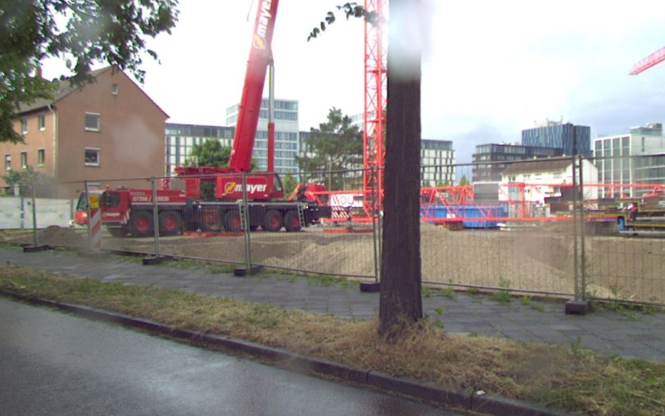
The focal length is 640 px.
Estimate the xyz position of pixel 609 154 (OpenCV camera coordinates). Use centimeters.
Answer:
(349, -65, 793)

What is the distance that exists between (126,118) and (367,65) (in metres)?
21.5

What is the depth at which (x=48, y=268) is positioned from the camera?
1541 cm

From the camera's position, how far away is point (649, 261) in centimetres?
2956

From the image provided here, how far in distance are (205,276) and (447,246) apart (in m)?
14.5

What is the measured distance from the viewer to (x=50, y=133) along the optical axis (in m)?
50.9

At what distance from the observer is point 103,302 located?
9.60 metres

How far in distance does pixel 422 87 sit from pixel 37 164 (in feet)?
173

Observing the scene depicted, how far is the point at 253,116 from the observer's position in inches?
1631

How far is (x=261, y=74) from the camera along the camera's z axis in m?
41.6

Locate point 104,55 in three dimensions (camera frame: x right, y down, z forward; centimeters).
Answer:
(-585, -382, 1681)

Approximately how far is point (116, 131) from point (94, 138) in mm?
2137

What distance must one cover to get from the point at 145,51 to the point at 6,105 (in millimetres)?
14058

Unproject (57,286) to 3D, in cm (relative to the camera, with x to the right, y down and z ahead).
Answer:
(-478, 133, 1154)

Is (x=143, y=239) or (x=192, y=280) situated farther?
(x=143, y=239)

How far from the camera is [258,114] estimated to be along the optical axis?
4168 cm

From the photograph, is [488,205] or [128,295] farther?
[128,295]

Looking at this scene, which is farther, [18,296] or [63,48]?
[63,48]

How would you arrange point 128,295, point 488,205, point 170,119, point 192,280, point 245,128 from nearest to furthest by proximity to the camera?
point 488,205, point 128,295, point 192,280, point 245,128, point 170,119

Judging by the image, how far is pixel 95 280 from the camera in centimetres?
1235

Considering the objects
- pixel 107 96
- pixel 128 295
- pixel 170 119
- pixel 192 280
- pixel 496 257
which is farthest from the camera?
pixel 170 119

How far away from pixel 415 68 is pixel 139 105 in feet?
173

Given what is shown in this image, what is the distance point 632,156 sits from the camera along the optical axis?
7.76 m
